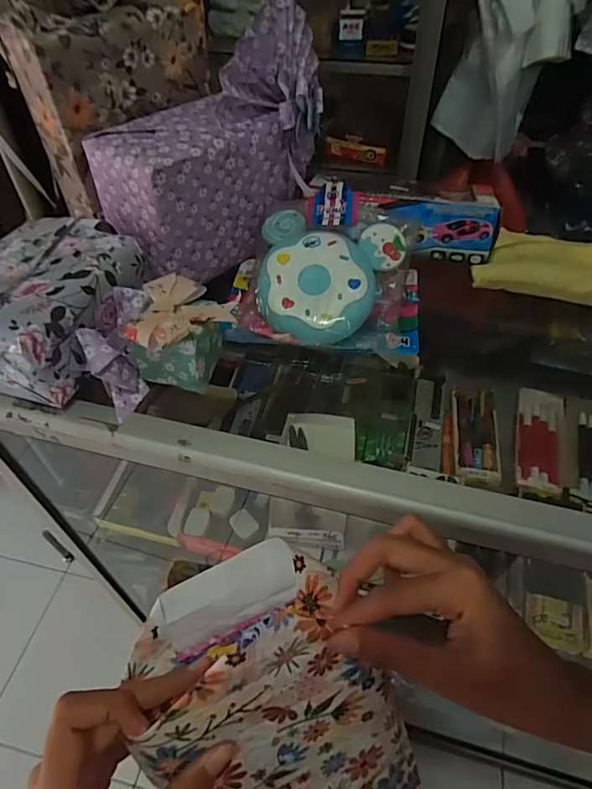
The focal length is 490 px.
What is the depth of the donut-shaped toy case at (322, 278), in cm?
45.3
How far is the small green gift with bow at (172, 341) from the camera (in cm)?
40.2
